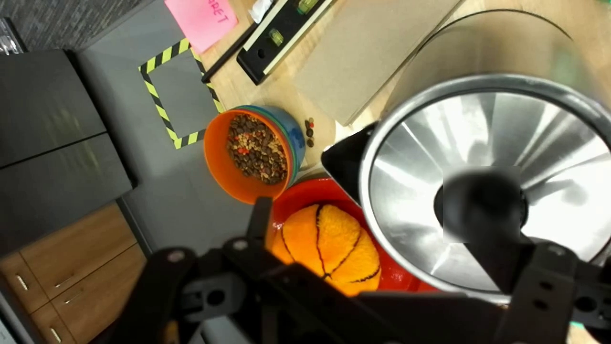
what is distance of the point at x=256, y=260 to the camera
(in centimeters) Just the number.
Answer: 10.5
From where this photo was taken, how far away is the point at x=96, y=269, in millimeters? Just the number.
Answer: 2117
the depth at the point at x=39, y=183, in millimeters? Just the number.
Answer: 1747
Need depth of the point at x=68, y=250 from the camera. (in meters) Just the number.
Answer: 1.972
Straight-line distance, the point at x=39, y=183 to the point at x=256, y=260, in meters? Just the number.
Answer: 2.101
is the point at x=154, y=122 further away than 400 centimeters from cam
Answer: No
